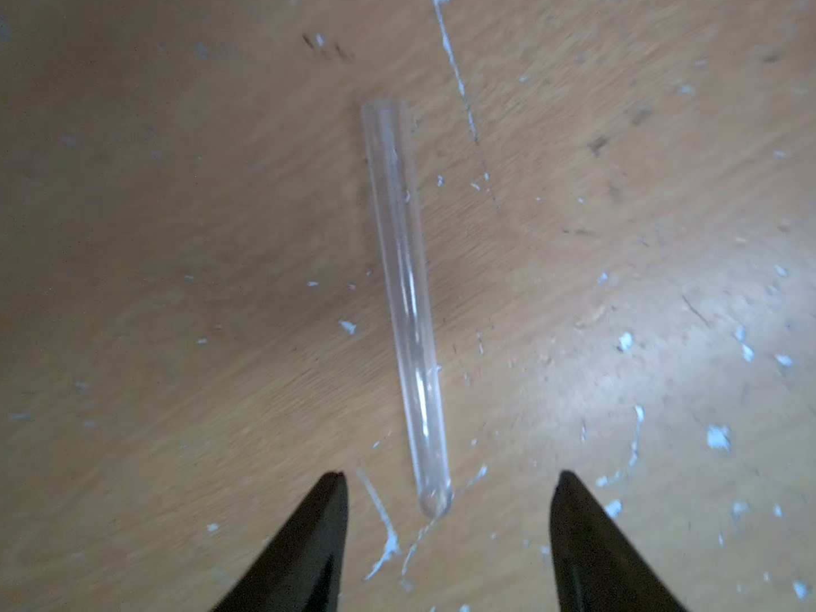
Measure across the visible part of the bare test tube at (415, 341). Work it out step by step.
Physical size: about 15.7 cm
Edges: (382, 99), (440, 516)
Size in the image = sqrt((440 - 382)^2 + (516 - 99)^2) = 421 px
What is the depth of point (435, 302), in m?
0.142
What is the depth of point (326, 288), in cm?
14.4
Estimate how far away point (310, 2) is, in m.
0.123
